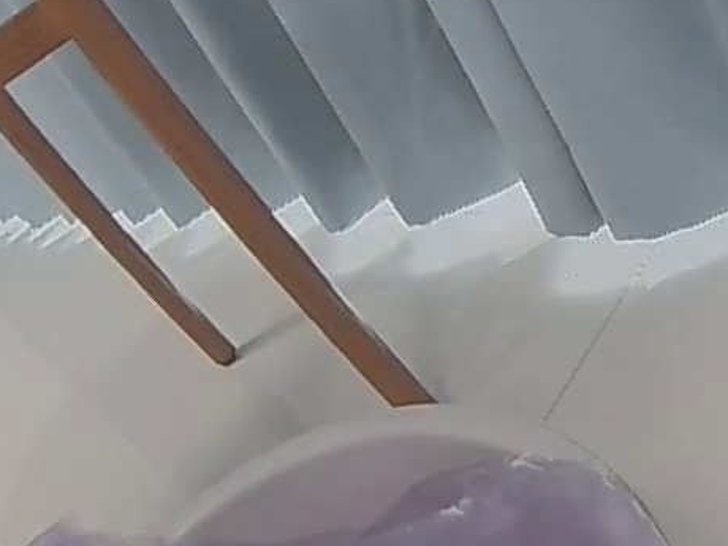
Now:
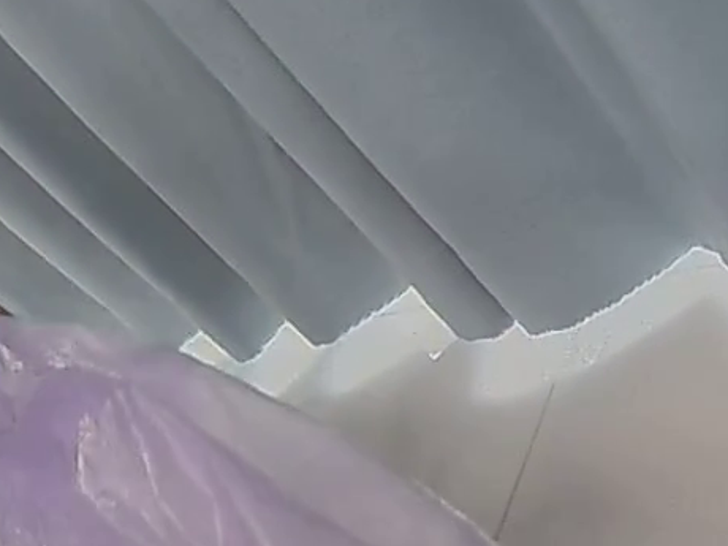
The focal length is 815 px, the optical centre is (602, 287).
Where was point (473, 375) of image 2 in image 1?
[555, 270]
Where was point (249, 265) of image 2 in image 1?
[369, 139]
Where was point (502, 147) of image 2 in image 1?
[633, 64]
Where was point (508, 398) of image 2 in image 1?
[583, 294]
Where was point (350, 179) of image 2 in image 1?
[494, 66]
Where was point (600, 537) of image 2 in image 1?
[650, 416]
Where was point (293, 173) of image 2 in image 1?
[430, 61]
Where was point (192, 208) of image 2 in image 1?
[331, 73]
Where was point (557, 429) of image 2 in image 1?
[625, 325]
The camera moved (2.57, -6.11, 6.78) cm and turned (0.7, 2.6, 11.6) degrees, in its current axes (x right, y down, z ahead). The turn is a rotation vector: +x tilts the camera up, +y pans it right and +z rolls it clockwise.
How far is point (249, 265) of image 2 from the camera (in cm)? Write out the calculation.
Match in image 1: (369, 139)
Lens distortion: too large to triangulate
Depth ≈ 65.6 cm
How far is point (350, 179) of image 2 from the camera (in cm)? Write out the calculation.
Match in image 1: (494, 66)
Lens distortion: small
Without the rotation = (494, 66) rotated by (-0.7, -2.6, -11.6) degrees = (415, 105)
Parallax in y = 105 - 179 = -74 px
Pixels from centre = 105 - 287 = -182 px
Depth = (focal length · move down - pixels from centre · move ahead) / parallax = (815 · (-6.11) - (-182) · 6.78) / (-74) = (-4979.65 - (-1233.96)) / (-74) = -3745.69 / (-74) = 50.6 cm
